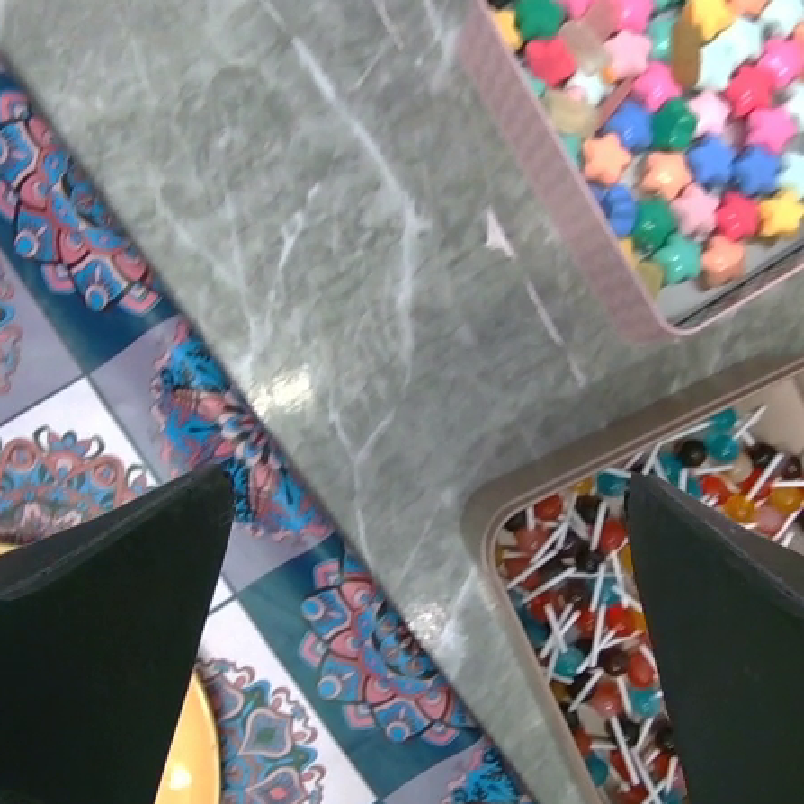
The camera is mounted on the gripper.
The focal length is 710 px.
[request] Looking at the image, how far left or right of the fingertips is the yellow plate at column 189, row 790?
[1] right by 4.3 inches [2] left by 4.3 inches
[reply] 2
